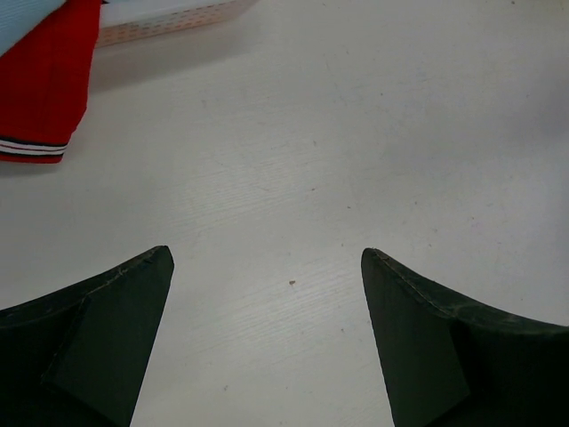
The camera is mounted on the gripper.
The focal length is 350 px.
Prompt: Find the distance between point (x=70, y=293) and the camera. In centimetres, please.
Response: The range from the camera to point (x=70, y=293) is 9 centimetres.

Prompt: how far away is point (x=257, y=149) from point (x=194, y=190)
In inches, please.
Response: A string stretched from point (x=194, y=190) to point (x=257, y=149) would measure 3 inches.

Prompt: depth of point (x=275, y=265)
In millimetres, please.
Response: Point (x=275, y=265) sits 364 millimetres from the camera.

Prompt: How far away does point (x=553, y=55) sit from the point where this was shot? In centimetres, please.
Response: From the viewpoint of this photo, point (x=553, y=55) is 54 centimetres away.

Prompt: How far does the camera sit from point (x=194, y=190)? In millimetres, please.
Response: The distance from the camera to point (x=194, y=190) is 341 millimetres.

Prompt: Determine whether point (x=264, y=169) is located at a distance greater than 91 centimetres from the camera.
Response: nope

